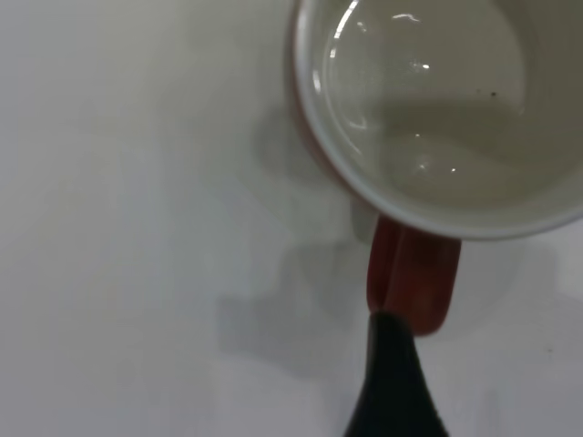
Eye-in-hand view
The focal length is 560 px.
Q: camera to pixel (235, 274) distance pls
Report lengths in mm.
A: Close to 232 millimetres.
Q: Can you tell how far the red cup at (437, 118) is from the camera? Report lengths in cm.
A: The depth is 20.6 centimetres.
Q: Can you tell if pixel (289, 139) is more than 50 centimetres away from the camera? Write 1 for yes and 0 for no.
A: 0
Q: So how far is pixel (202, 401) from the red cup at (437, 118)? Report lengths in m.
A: About 0.153 metres.
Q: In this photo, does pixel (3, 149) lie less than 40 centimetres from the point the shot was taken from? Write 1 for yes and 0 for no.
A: 1
